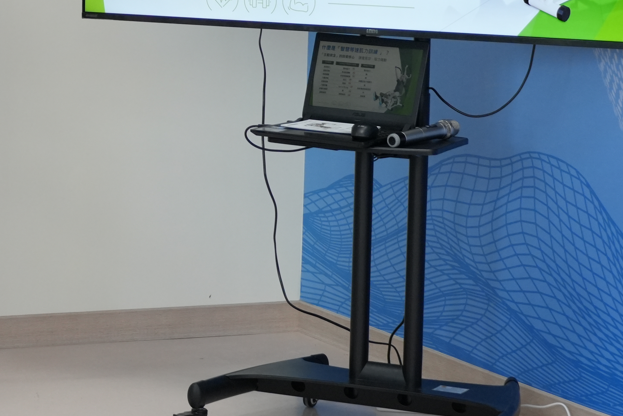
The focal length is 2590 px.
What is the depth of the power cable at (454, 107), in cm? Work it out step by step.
Edges: (429, 90), (536, 46)
Physical size ≈ 29.8 cm
Apparent size = √((536 - 429)² + (90 - 46)²) = 116 px
Depth = focal length × physical size / apparent size = 2590 × 29.8 / 116 = 665.4 cm
